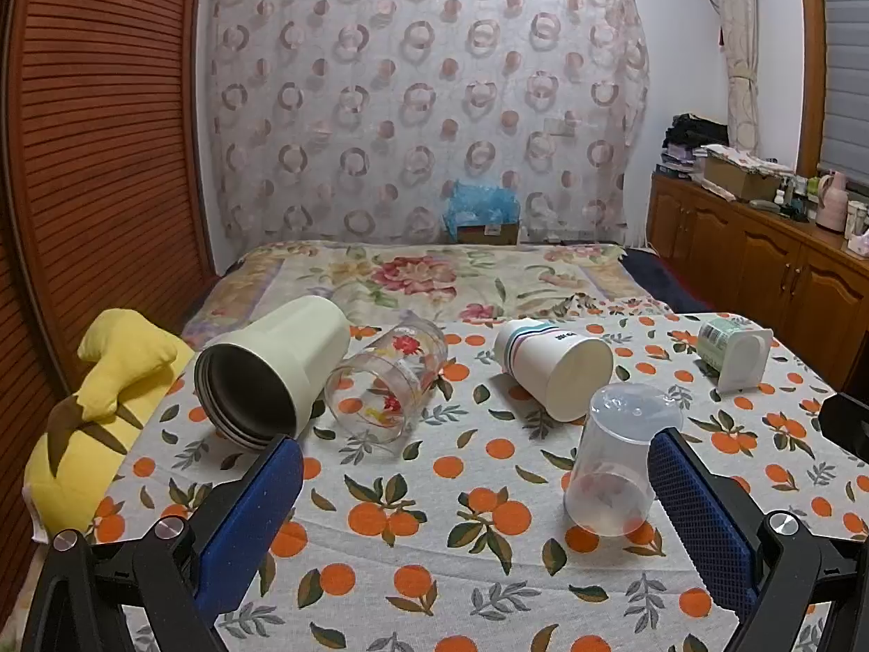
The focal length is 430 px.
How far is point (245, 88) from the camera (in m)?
1.740
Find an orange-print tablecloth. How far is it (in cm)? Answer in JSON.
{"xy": [407, 593], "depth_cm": 19.5}
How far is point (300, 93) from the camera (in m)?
1.813
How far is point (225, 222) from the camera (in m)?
2.026
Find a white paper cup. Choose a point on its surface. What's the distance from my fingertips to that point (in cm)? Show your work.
Where the fingertips would meet: pixel (476, 426), depth ≈ 13.1 cm
White paper cup: pixel (554, 366), depth ≈ 30.2 cm
Forward = object depth − fingertip depth = 30.2 − 13.1 = 17.1 cm
Right of the fingertips ≈ 5.6 cm
Down from the fingertips ≈ 0.2 cm
Straight-line distance = √(forward² + right² + down²) = √(17.1² + 5.6² + 0.2²) = 18.0 cm
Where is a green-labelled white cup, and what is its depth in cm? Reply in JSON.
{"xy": [736, 349], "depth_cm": 35.0}
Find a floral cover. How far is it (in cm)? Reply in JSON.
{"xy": [436, 273], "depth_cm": 133.1}
